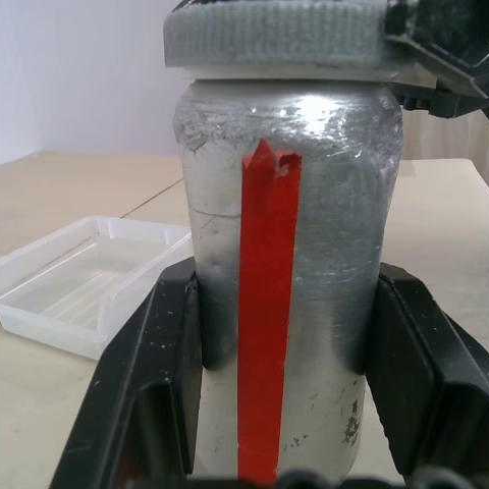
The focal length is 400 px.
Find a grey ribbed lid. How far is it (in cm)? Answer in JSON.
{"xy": [273, 33], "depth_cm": 5.8}
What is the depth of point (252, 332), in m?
0.07
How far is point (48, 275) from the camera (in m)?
0.30
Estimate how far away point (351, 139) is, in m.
0.06
